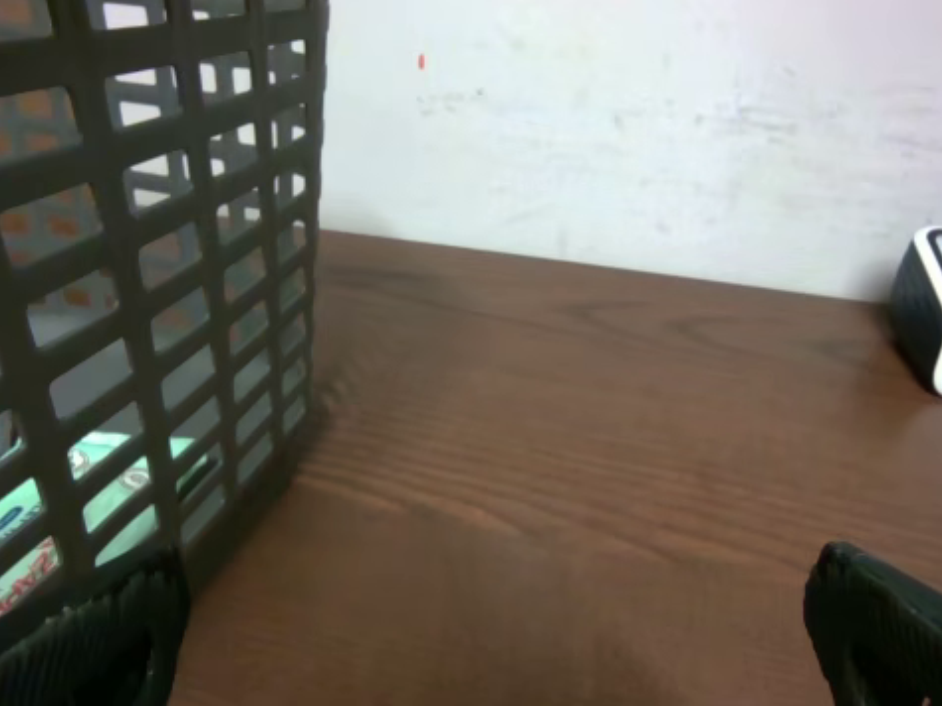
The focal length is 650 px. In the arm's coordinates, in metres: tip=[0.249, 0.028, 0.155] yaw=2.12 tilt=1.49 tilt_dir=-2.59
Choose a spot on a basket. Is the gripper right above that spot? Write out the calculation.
Basket: pixel (88, 133)
Where the gripper would land: below the picture
Offset right in the picture ≈ -0.094 m
Offset up in the picture ≈ 0.083 m
Picture right, in the arm's axes = (cos(yaw), sin(yaw)) = (cos(2.12), sin(2.12)) = (-0.522, 0.853)
Picture up, in the arm's axes = (-sin(yaw), cos(yaw)) = (-0.853, -0.522)
Move = offset right × picture right + offset up × picture up = -0.094 × (-0.522, 0.853) + 0.083 × (-0.853, -0.522) = (-0.022, -0.124) m
New position = tip + move = (0.249, 0.028) + (-0.022, -0.124) = (0.227, -0.096) m
Distance to move = √((-0.022)² + (-0.124)²) = 0.126 m
Lined up (within 0.02 m)? 0.126 ≥ 0.02, so no
